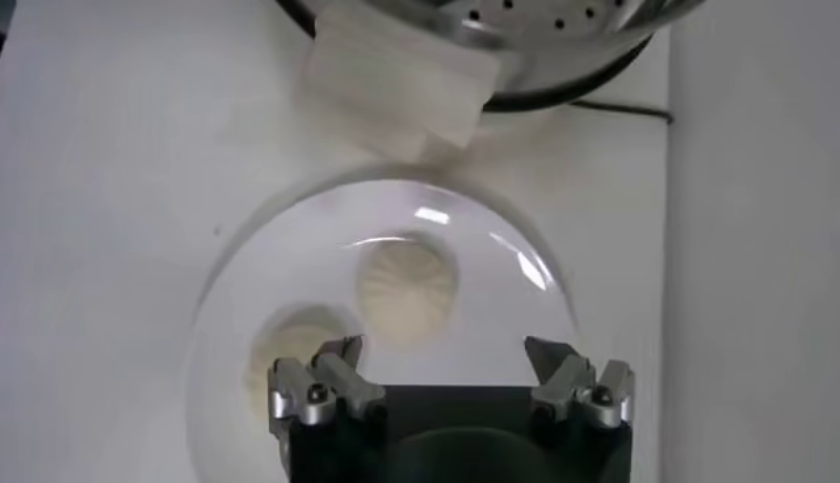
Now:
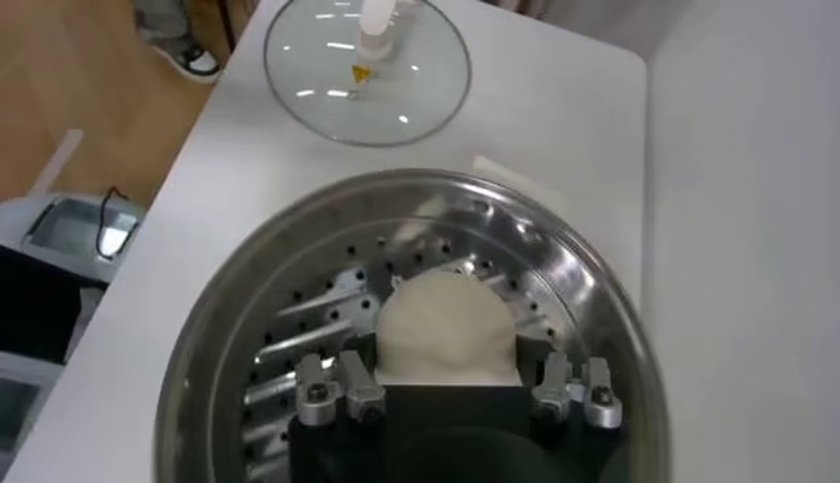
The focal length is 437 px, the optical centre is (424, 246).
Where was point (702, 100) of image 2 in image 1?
out of view
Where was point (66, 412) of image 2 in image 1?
[43, 25]
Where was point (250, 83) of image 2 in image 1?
out of view
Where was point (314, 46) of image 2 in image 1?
out of view
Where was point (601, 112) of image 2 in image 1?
out of view
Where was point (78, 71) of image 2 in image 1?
out of view
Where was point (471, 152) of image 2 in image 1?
out of view
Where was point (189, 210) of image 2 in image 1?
out of view
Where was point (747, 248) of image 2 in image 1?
out of view
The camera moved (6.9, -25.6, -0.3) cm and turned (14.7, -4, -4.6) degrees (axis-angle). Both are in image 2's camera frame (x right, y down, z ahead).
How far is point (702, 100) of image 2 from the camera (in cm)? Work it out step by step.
Match in image 1: out of view, so can't triangulate
Depth ≈ 52.4 cm
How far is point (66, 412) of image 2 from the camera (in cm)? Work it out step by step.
Match in image 1: (43, 25)
Lens distortion: small
Corrected for the turn = (43, 25) rotated by (-14.7, 4, 4.6) degrees = (136, 136)
Parallax in y = 136 - 412 = -276 px
Pixels from centre = 136 - 246 = -110 px
Depth = (focal length × move down - pixels from centre × move ahead) / parallax = (437 × (-25.6) - (-110) × (-0.3)) / (-276) = (-11187.2 - 33) / (-276) = -11220.2 / (-276) = 40.7 cm
